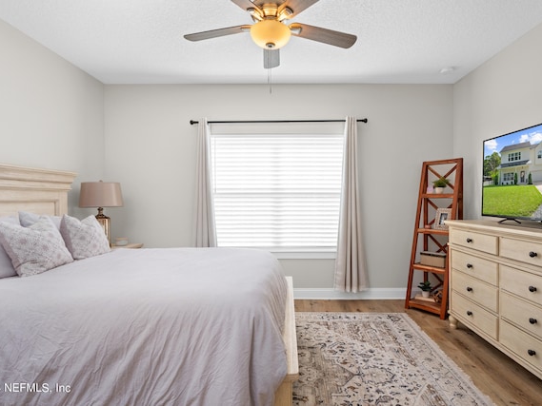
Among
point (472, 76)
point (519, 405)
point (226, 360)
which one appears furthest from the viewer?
point (472, 76)

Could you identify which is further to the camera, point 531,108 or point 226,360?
point 531,108

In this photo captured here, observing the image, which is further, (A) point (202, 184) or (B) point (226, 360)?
(A) point (202, 184)

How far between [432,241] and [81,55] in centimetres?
439

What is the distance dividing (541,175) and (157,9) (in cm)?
304

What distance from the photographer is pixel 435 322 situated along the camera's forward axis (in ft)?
10.6

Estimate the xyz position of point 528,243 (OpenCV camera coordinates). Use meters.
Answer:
(1.67, 0.27, 2.13)

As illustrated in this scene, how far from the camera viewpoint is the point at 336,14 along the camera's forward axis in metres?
2.50

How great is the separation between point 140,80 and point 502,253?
4.01m

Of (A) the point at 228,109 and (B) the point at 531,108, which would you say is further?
(A) the point at 228,109

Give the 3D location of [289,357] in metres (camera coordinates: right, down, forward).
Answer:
(0.09, 0.79, 1.67)

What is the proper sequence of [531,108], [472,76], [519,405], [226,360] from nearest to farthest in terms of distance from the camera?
[226,360]
[519,405]
[531,108]
[472,76]

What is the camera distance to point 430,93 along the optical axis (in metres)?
4.01

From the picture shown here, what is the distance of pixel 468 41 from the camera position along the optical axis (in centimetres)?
292

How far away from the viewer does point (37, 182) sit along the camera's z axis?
9.30 ft

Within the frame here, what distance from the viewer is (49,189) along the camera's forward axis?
2.97 m

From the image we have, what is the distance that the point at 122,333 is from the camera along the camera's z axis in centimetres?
143

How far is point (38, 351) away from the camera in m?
1.43

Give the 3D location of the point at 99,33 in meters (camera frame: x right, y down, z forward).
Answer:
(-1.46, -1.44, 2.79)

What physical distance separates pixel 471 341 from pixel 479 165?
1817 mm

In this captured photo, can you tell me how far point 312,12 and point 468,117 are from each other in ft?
7.61

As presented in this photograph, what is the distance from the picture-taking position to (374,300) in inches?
155

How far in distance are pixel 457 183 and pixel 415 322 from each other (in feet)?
4.92
